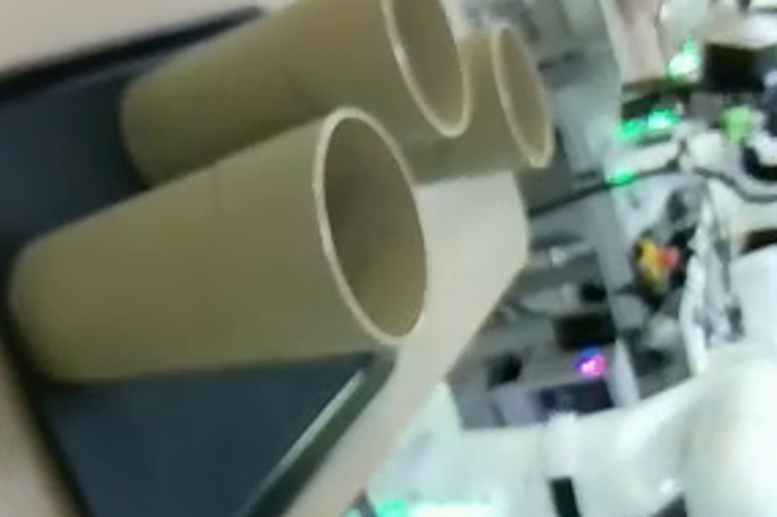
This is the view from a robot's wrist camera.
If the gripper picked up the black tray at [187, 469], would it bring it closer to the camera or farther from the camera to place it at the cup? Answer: closer
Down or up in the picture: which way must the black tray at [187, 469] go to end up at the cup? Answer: up
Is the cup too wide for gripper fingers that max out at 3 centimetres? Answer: yes
